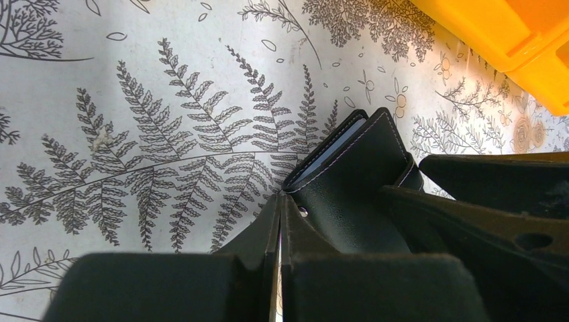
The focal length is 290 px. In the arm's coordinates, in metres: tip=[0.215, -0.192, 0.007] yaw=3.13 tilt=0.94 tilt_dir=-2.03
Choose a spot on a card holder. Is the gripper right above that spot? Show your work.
Card holder: at (360, 161)
Where the gripper would land: (276, 198)
Gap right in the image ≈ 0.044 m
Gap up in the image ≈ 0.020 m
Image right, in the arm's axes = (cos(yaw), sin(yaw)) = (cos(3.13), sin(3.13)) = (-1.000, 0.012)
Image up, in the arm's axes = (-sin(yaw), cos(yaw)) = (-0.012, -1.000)
Move = gap right · image right + gap up · image up = 0.044 · (-1.000, 0.012) + 0.020 · (-0.012, -1.000) = (-0.044, -0.019) m
New position = tip + move = (0.215, -0.192) + (-0.044, -0.019) = (0.171, -0.211) m
Distance to move = √((-0.044)² + (-0.019)²) = 0.048 m
Lined up (within 0.02 m)? 0.048 ≥ 0.02, so no
